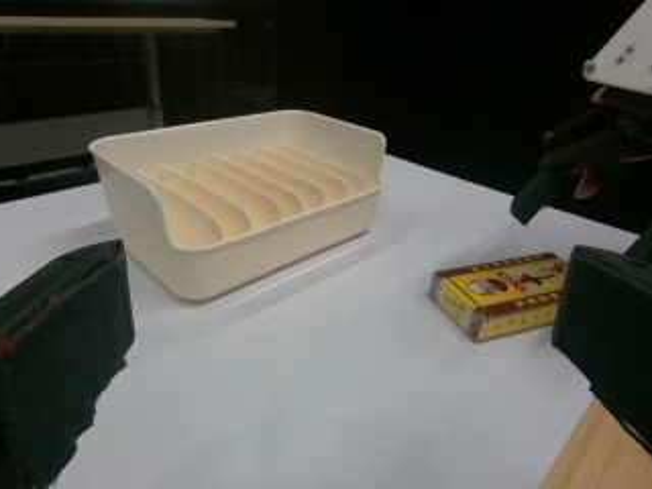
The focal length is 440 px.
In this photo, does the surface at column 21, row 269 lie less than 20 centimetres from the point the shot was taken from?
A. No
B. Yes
A. No
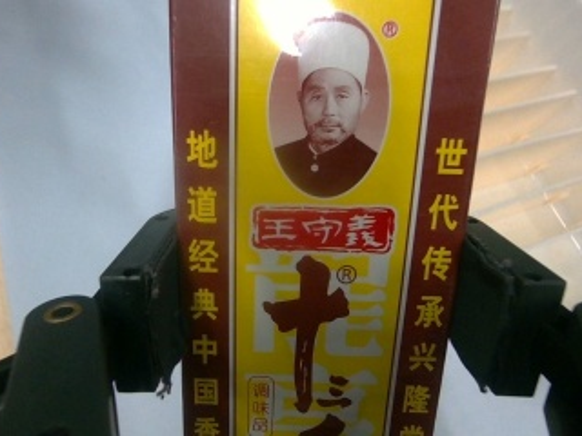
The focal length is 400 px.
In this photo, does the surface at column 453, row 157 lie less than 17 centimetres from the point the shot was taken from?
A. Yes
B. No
A. Yes
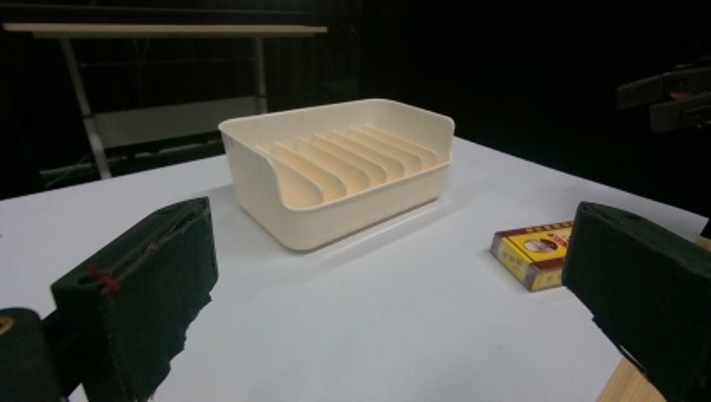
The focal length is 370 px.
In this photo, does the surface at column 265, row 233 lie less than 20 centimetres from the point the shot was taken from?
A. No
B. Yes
A. No
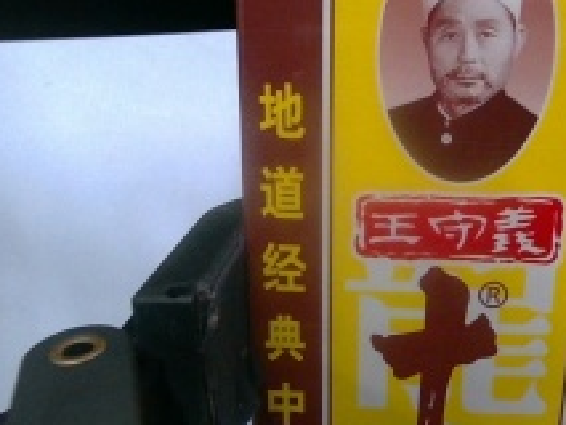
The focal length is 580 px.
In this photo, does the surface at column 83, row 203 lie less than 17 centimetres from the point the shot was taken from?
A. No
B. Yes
A. No
